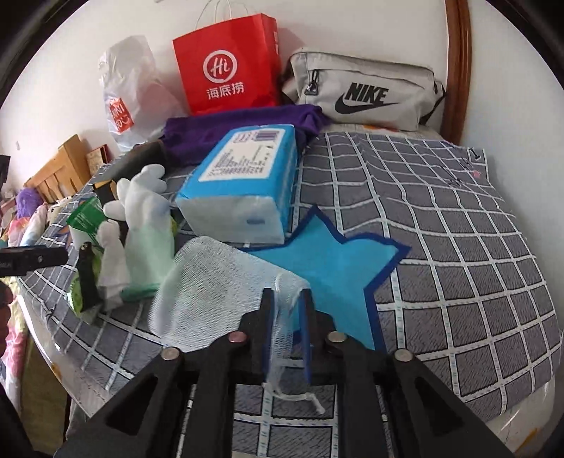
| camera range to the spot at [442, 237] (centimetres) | 18 |
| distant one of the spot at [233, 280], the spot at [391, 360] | spot at [233, 280] |
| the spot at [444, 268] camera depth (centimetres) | 15 |
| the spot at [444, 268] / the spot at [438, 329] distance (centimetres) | 6 |
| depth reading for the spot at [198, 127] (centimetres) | 46 |
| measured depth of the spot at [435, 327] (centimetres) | 12 |
